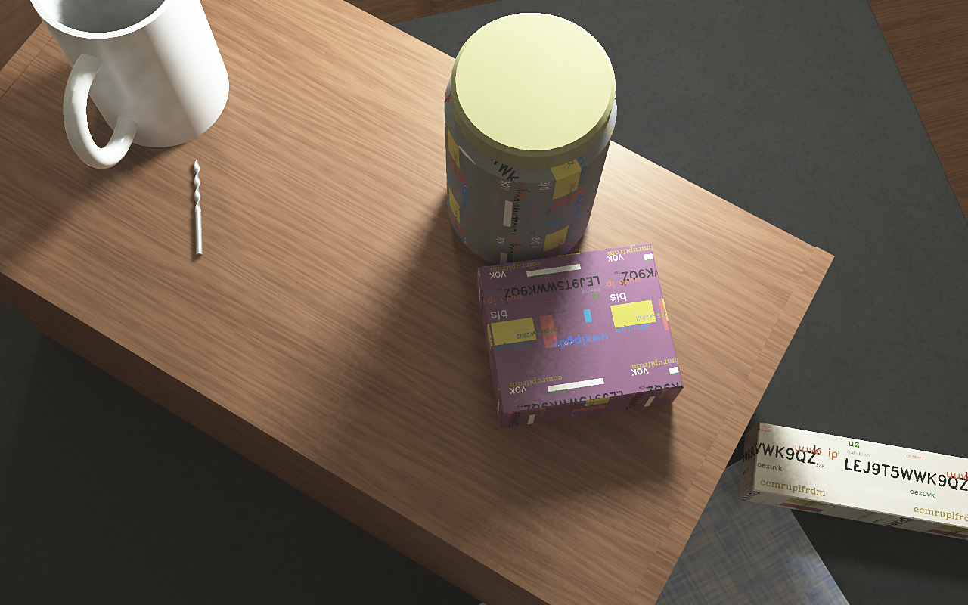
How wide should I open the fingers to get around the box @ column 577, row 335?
Probably around 3.4 inches.
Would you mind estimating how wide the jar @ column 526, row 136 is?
Best guess: 2.8 inches.
